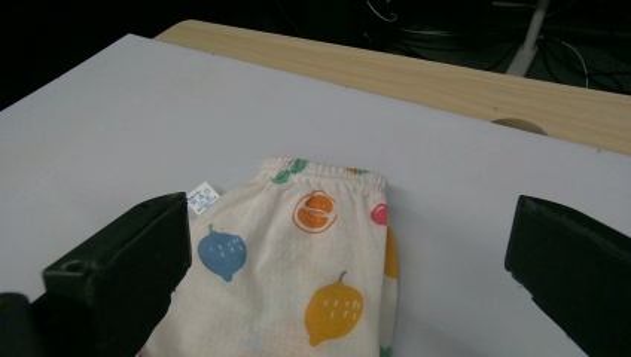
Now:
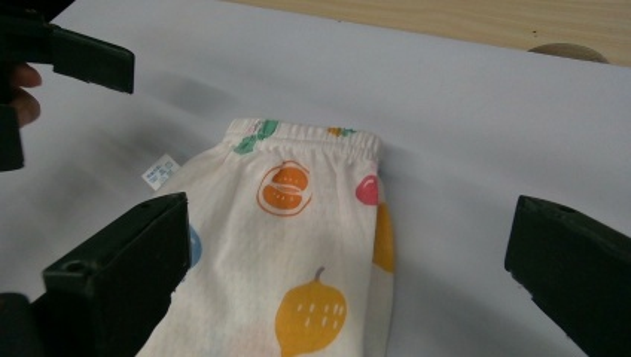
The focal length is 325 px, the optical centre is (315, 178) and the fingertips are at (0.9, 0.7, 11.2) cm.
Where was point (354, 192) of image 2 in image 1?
[369, 215]
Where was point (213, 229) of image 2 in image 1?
[255, 241]
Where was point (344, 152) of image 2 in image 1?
[361, 186]
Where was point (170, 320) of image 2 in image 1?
[216, 314]
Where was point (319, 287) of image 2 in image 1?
[341, 287]
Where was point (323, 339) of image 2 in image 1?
[345, 328]
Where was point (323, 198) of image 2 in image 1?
[346, 219]
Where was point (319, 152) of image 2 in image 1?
[341, 185]
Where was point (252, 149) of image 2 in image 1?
[287, 180]
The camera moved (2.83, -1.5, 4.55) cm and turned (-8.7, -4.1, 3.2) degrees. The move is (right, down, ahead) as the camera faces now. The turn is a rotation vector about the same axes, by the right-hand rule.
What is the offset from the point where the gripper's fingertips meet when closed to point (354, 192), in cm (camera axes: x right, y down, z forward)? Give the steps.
Same point in image 1: (369, 215)
Lens distortion: small
With the camera's turn undone = (369, 215) rotated by (8.7, 4.1, -3.2) degrees = (394, 162)
Disparity in x = 394 - 354 = 40 px
Pixels from centre = 394 - 315 = 79 px
Depth = (focal length · move right - pixels from centre · move ahead) / disparity = (325 · 2.83 - 79 · 4.55) / 40 = (919.75 - 359.45) / 40 = 560.3 / 40 = 14.0 cm
Right of the camera = (x - centre x) · depth / focal length = (354 - 315) · 14.0 / 325 = 1.7 cm
Down from the camera = (y - centre y) · depth / focal length = (192 - 178) · 14.0 / 325 = 0.6 cm
From the fingertips = (right, down, depth) - fingertips = (1.7, 0.6, 14.0) - (0.9, 0.7, 11.2) = (0.8, -0.1, 2.8) cm
Would the fingertips close on that exact spot? no
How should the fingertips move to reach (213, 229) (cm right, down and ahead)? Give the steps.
Same point in image 1: (255, 241)
Lens distortion: small
With the camera's turn undone = (255, 241) rotated by (8.7, 4.1, -3.2) degrees = (282, 193)
Disparity in x = 282 - 213 = 69 px
Pixels from centre = 282 - 315 = -33 px
Depth = (focal length · move right - pixels from centre · move ahead) / disparity = (325 · 2.83 - (-33) · 4.55) / 69 = (919.75 - (-150.15)) / 69 = 1069.9 / 69 = 15.5 cm
Right of the camera = (x - centre x) · depth / focal length = (213 - 315) · 15.5 / 325 = -4.9 cm
Down from the camera = (y - centre y) · depth / focal length = (229 - 178) · 15.5 / 325 = 2.4 cm
From the fingertips = (right, down, depth) - fingertips = (-4.9, 2.4, 15.5) - (0.9, 0.7, 11.2) = (-5.8, 1.7, 4.3) cm
Would the fingertips close on that exact spot? no
